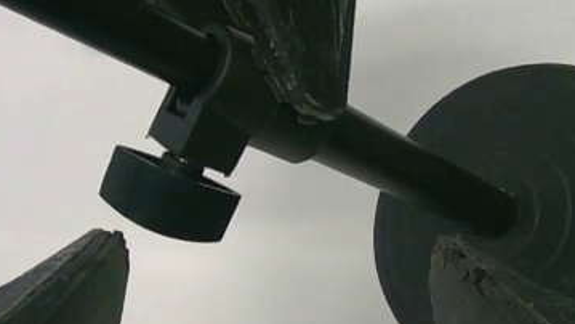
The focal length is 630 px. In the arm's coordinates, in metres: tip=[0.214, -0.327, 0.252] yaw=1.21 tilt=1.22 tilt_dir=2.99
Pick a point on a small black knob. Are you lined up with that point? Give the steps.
Small black knob: pixel (164, 194)
Where the gripper would land if lowered vertically: (277, 247)
Offset right in the picture ≈ -0.007 m
Offset up in the picture ≈ 0.006 m
Picture right, in the arm's axes = (cos(yaw), sin(yaw)) = (cos(1.21), sin(1.21)) = (0.353, 0.936)
Picture up, in the arm's axes = (-sin(yaw), cos(yaw)) = (-0.936, 0.353)
Move = offset right × picture right + offset up × picture up = -0.007 × (0.353, 0.936) + 0.006 × (-0.936, 0.353) = (-0.008, -0.004) m
New position = tip + move = (0.214, -0.327) + (-0.008, -0.004) = (0.206, -0.331) m
Distance to move = √((-0.008)² + (-0.004)²) = 0.009 m
Lined up (within 0.02 m)? 0.009 < 0.02, so yes
